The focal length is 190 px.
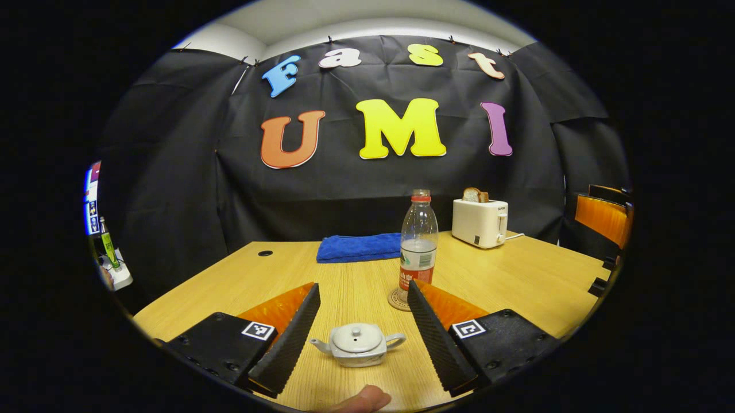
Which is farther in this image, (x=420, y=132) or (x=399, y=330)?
(x=420, y=132)

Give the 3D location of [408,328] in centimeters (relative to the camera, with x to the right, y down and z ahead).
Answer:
(6.4, 20.1, 21.5)

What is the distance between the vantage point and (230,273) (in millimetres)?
361

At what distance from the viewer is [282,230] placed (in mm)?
695

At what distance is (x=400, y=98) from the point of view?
62.3cm

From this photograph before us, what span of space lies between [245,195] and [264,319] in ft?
2.55

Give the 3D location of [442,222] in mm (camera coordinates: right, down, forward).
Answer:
(307, 57, 690)

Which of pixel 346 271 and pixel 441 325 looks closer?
pixel 441 325

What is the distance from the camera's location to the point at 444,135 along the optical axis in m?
0.63

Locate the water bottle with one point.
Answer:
(418, 248)

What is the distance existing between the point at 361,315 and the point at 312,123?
0.77 m

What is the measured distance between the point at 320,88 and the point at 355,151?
42.7 cm

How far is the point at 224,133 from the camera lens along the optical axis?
2.072 ft

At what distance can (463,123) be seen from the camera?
2.000 feet

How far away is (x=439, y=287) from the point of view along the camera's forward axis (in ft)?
1.05

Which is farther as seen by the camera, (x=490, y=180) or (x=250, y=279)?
(x=490, y=180)

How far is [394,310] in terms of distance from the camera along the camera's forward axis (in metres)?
0.27

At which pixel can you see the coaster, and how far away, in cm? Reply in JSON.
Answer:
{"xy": [397, 300], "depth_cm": 29.1}

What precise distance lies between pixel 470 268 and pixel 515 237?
0.36 meters
